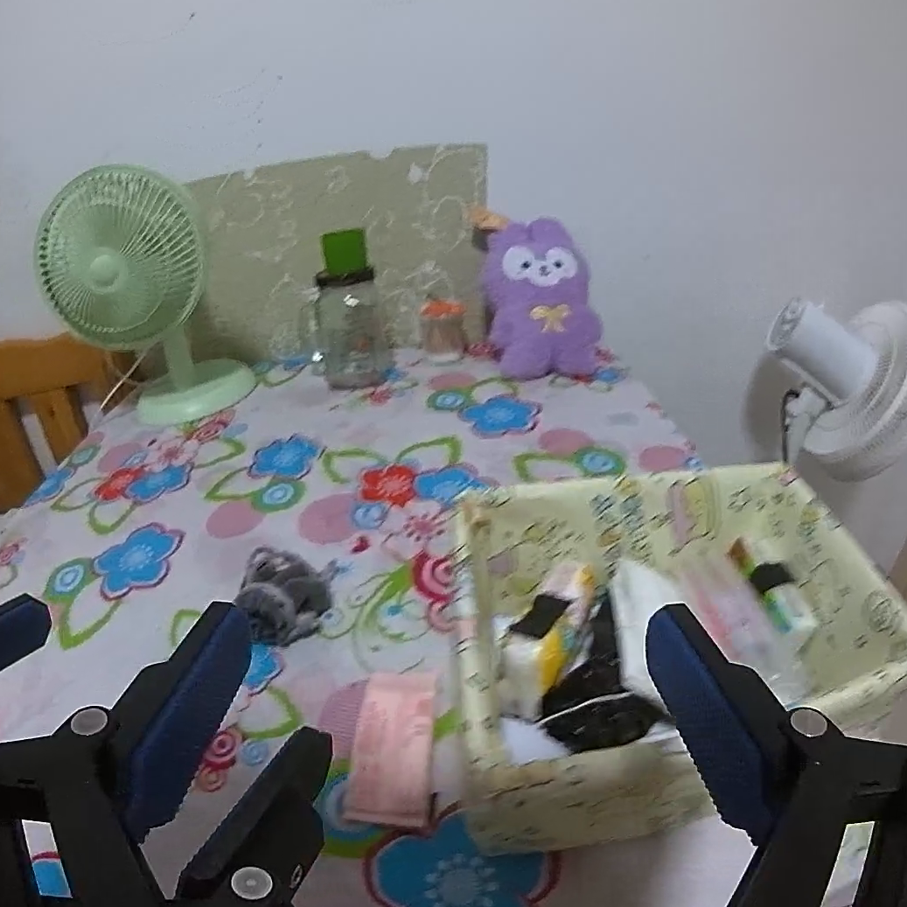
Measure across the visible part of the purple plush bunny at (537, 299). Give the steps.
Real span ≈ 12.0 cm
Endpoints: (491, 305), (587, 294)
Span in the image = √((587 - 491)² + (305 - 294)²) = 97 px
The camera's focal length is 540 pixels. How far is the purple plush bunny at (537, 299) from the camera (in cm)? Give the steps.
Distance = focal length · real span / span in the image = 540 · 12.0 / 97 = 66.8 cm
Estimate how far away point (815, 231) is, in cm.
66.9
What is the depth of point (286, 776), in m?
0.092
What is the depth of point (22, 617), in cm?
12.5
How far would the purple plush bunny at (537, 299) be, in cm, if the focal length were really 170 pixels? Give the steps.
Distance = focal length · real span / span in the image = 170 · 12.0 / 97 = 21.0 cm
